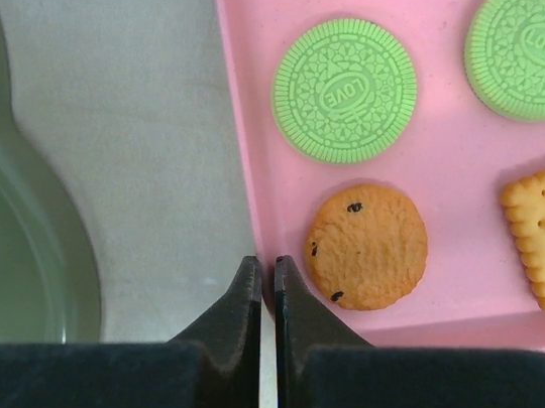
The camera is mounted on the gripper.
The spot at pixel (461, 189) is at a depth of 14 cm.
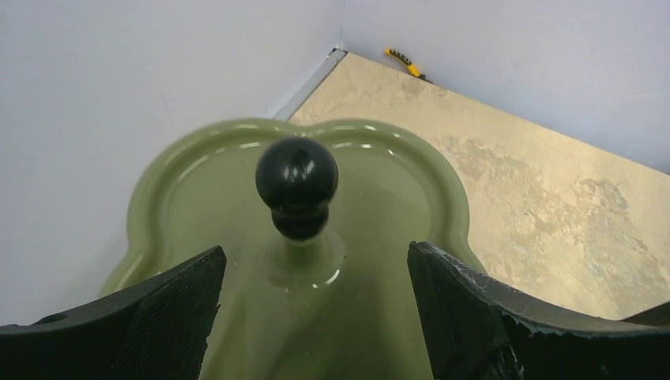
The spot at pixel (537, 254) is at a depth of 46 cm.
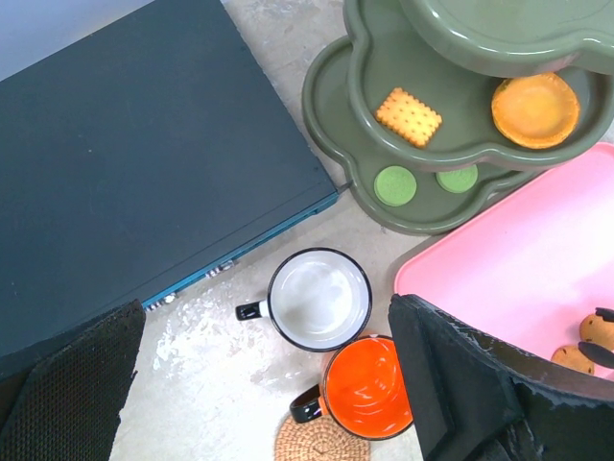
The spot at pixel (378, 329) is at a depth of 44 cm.
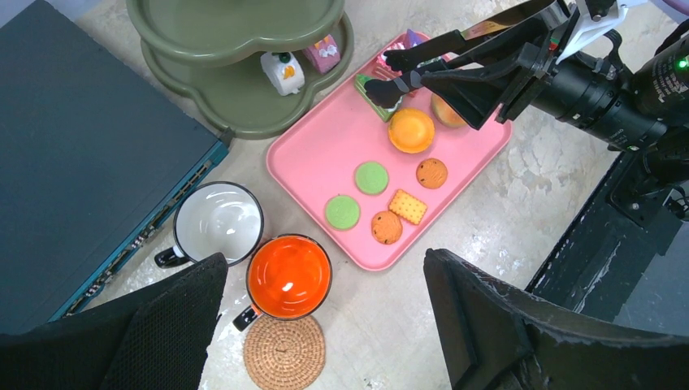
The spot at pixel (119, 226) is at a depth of 39 cm.
